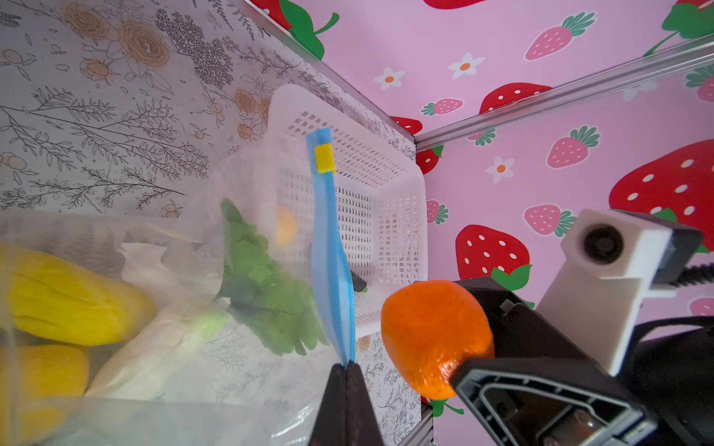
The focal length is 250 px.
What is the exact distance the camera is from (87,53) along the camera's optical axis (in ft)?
0.74

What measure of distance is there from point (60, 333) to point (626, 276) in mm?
348

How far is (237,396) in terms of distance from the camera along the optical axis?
298 mm

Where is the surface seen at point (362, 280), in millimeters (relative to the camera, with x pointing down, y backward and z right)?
(80, -459, 28)

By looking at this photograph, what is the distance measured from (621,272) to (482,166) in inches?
23.90

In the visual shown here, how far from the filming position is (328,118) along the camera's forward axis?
315 mm

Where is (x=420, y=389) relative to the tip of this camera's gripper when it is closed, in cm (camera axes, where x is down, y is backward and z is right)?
(2.2, -3.1, 3.8)

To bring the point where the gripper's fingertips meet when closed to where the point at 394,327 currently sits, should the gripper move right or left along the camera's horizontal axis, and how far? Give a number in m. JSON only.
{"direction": "right", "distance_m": 0.027}

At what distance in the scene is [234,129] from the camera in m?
0.32

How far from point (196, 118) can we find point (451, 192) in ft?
2.09

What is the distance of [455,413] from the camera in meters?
0.67

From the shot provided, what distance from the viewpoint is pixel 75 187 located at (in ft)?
0.70

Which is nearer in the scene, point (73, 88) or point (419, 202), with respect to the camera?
point (73, 88)

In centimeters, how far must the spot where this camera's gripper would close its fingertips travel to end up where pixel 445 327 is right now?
5.9

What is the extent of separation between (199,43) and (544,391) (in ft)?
1.41

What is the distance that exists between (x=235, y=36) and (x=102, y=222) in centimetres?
26.7

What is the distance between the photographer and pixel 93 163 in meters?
0.22

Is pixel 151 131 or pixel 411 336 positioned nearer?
pixel 411 336

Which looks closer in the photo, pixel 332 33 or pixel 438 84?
pixel 332 33

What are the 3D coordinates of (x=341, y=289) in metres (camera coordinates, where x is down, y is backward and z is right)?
(0.021, -0.102, -0.002)

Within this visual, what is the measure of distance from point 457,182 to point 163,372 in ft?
2.37

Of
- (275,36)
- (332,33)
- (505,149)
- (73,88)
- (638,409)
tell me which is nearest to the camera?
(638,409)

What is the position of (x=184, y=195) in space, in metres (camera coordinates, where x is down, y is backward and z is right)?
(-0.040, -0.277, -0.180)

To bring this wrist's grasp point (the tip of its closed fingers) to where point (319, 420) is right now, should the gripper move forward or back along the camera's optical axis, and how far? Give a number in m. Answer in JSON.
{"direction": "back", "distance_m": 0.028}

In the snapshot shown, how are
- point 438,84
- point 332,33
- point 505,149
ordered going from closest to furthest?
1. point 332,33
2. point 438,84
3. point 505,149

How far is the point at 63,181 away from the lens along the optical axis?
0.687 ft

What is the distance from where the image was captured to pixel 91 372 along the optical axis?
0.19 meters
